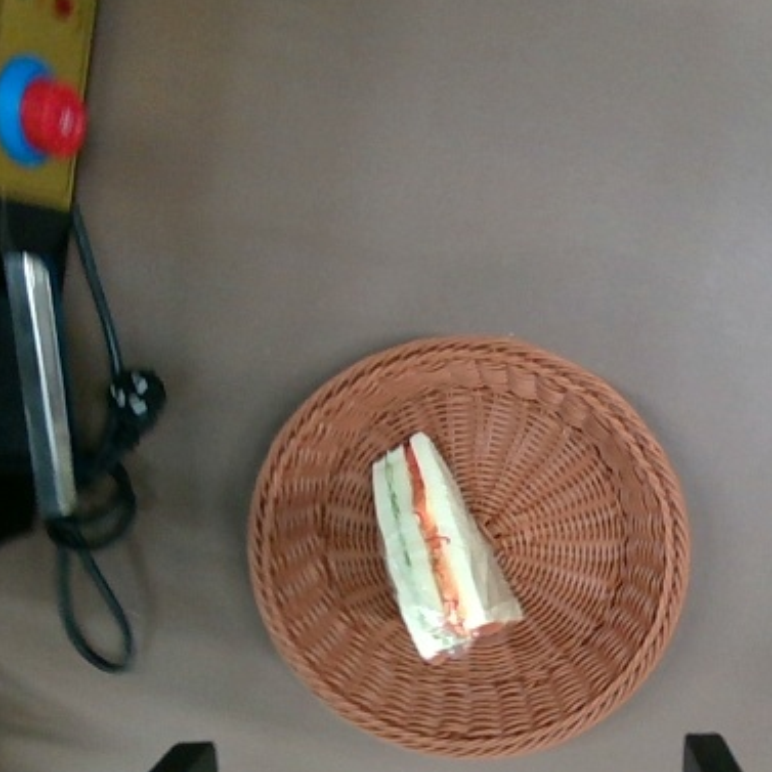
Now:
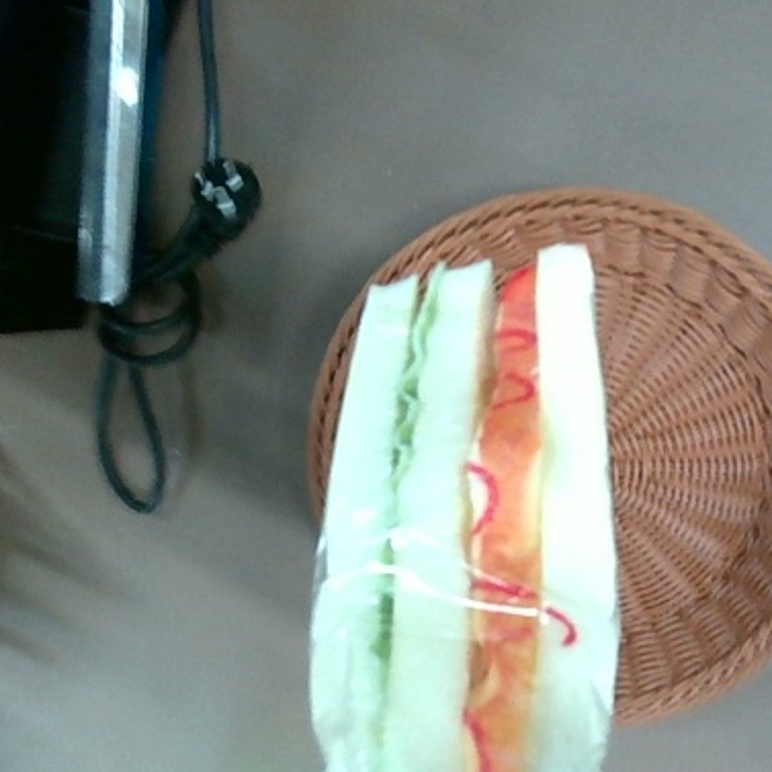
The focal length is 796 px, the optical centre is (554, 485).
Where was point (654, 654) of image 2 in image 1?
[572, 680]
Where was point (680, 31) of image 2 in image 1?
[470, 201]
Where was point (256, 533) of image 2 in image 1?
[222, 665]
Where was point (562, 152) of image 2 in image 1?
[402, 307]
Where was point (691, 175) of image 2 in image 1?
[505, 304]
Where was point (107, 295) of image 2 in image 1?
[61, 508]
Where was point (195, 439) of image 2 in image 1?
[151, 599]
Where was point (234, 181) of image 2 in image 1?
[141, 385]
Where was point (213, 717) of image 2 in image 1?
out of view
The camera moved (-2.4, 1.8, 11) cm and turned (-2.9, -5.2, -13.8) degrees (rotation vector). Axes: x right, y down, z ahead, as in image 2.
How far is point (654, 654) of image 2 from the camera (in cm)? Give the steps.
In image 1: (572, 680)
Lens distortion: small
Corrected for the turn = (572, 680) rotated by (2.9, 5.2, 13.8) degrees = (601, 646)
Disparity in x = 601 - 654 = -53 px
Pixels from centre = 601 - 554 = 47 px
Depth = (focal length * move right - pixels from centre * move ahead) / disparity = (796 * (-2.4) - 47 * 11) / (-53) = (-1910.4 - 517) / (-53) = -2427.4 / (-53) = 45.8 cm
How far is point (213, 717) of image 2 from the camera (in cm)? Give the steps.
In image 1: out of view, so can't triangulate
Estimated depth ≈ 56.1 cm
